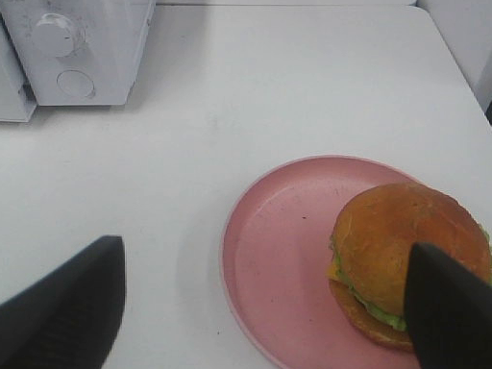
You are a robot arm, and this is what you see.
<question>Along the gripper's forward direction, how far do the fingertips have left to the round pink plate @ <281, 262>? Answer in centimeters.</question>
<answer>23.5 centimeters more.</answer>
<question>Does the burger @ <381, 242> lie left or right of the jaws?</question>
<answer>For the burger @ <381, 242>, it's right.</answer>
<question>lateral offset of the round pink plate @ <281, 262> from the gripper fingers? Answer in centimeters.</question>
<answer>It comes to 1.3 centimeters to the right.</answer>
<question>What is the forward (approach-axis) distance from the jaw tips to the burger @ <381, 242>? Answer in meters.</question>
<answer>Roughly 0.160 meters ahead of the tips.</answer>
